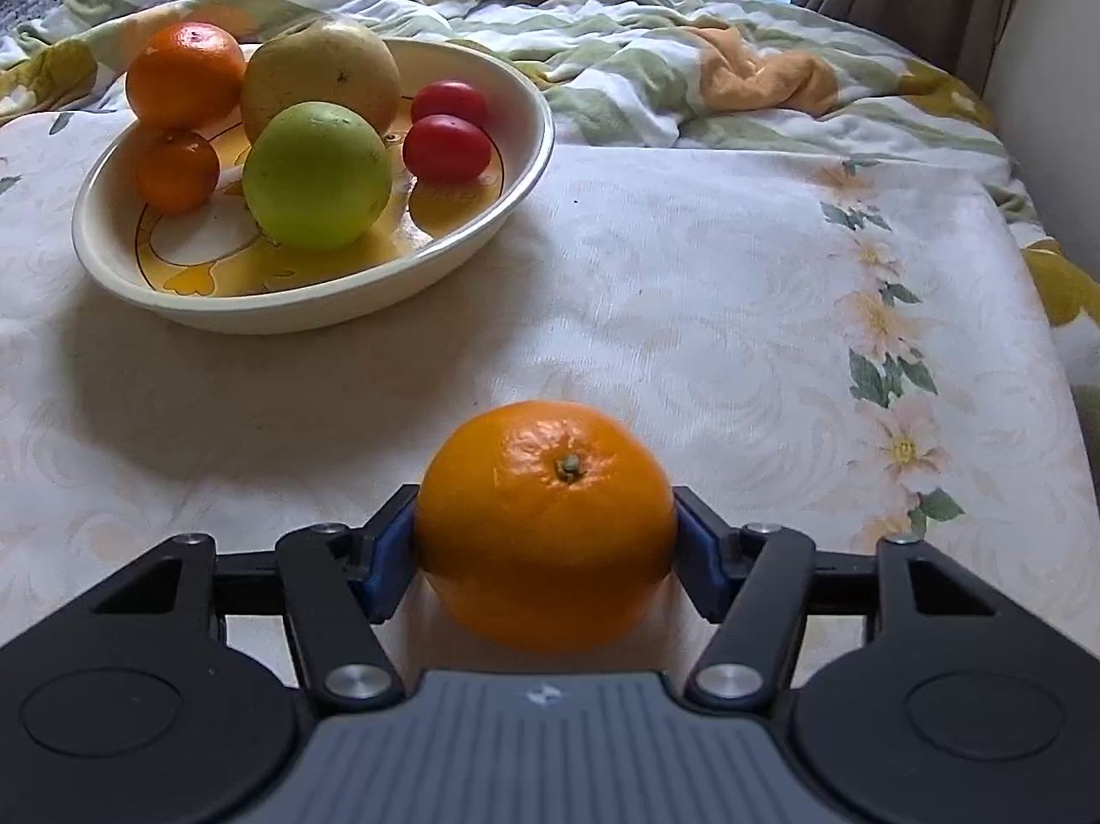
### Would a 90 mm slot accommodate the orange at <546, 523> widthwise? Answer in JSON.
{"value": true}

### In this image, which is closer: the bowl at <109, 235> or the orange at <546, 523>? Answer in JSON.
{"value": "orange"}

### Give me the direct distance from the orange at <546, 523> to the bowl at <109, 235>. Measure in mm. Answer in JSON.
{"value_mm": 213}

